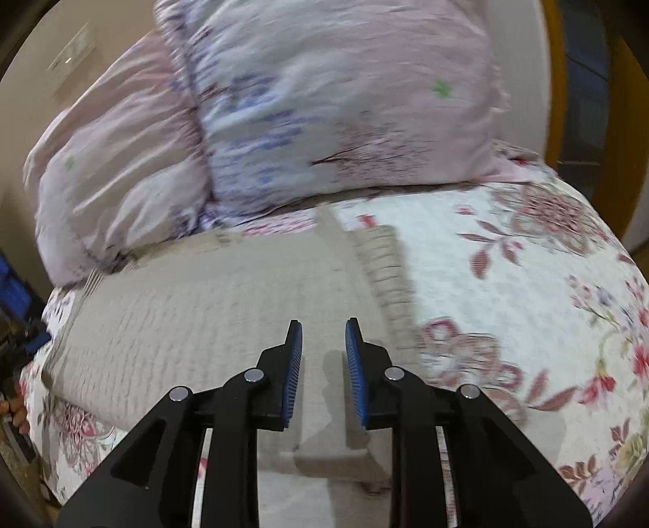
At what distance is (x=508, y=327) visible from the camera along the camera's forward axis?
0.149 meters

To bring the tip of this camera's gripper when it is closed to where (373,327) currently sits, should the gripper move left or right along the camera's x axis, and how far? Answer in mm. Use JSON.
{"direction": "right", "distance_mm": 32}

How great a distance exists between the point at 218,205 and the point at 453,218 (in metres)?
0.307

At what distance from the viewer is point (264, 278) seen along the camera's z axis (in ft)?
0.694

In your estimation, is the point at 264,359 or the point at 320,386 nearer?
the point at 264,359

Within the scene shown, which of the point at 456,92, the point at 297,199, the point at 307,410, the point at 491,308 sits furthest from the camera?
the point at 297,199

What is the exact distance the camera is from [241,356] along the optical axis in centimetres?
15.8

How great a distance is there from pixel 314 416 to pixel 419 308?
11.3 cm

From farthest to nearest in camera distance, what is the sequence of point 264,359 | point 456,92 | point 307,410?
point 456,92 → point 307,410 → point 264,359

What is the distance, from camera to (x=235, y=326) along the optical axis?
0.585 feet

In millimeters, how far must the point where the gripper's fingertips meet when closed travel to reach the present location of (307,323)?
43

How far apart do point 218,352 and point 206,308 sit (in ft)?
0.163

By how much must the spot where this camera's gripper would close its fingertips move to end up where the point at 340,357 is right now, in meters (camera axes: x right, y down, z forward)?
(0.009, 0.021, 0.018)

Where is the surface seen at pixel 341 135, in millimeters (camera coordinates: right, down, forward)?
(20, -143, 252)

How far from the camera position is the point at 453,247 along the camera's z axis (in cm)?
22.0

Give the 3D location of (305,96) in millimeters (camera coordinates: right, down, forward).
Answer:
(-19, -179, 225)

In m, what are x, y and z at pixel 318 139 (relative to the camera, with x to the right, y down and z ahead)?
(-0.005, -0.140, 0.256)

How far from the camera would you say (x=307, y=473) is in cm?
9.9

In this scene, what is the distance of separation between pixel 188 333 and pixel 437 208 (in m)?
0.288

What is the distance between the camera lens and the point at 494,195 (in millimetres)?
263

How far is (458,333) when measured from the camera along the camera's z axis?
6.30 inches

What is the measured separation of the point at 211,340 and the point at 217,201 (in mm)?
224

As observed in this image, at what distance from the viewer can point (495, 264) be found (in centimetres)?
19.3

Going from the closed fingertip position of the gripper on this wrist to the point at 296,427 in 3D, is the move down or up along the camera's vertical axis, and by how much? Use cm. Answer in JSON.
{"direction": "down", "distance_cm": 5.6}

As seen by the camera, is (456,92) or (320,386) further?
(456,92)

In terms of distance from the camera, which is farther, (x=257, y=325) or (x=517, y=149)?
(x=517, y=149)

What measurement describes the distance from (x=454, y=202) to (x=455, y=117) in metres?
0.105
